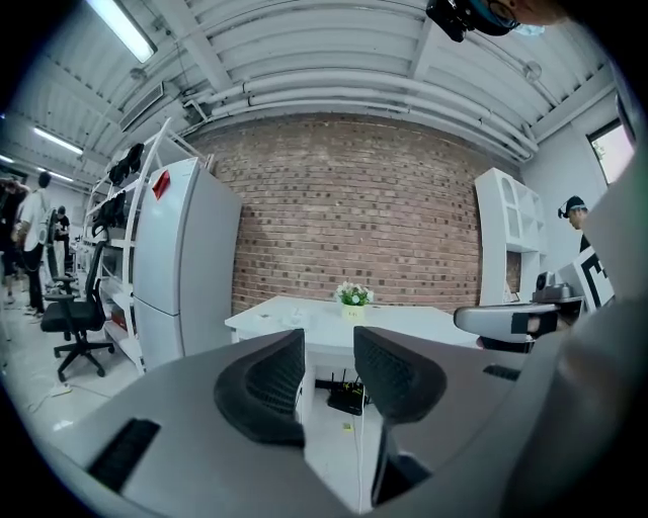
**Question:** How far back from the lens is the desk located at column 303, row 320?
[A] 39.2 cm [B] 58.2 cm
**Answer:** B

**Question:** Between the surface at column 214, row 165 and the desk located at column 303, row 320, how far is it?
[A] 300.9 cm [B] 169.9 cm
**Answer:** B

**Question:** If I'm looking through this camera, how far away is the surface at column 306, row 242?
[A] 72.7 cm [B] 113.9 cm
**Answer:** B

**Question:** At what distance from the camera does the surface at column 269, row 139 appear?
[A] 119.7 cm [B] 339.1 cm [C] 201.5 cm
**Answer:** A

